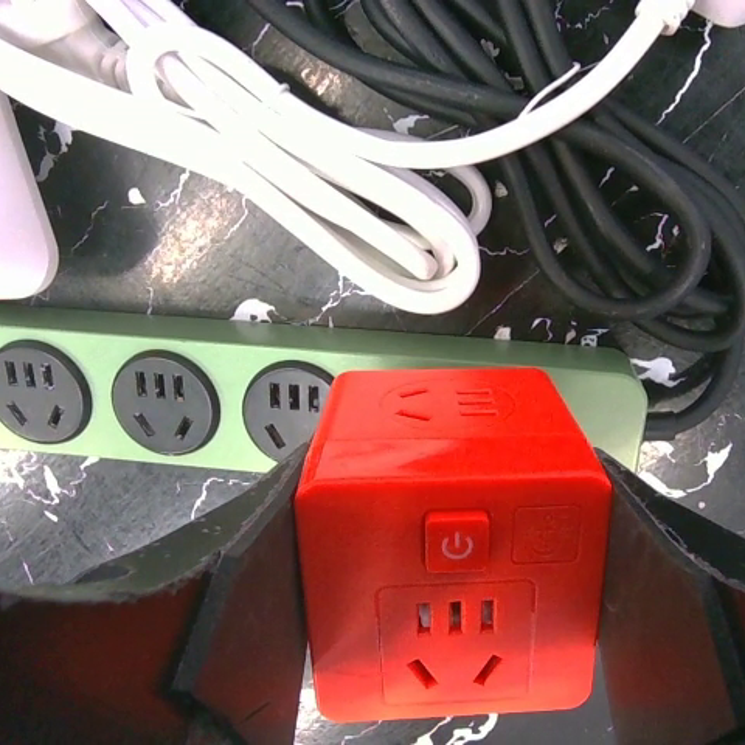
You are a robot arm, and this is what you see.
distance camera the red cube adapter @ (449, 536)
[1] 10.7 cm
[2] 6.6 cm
1
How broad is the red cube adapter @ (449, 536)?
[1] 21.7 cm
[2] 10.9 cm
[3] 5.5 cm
3
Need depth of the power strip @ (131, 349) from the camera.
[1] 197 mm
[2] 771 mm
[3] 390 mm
1
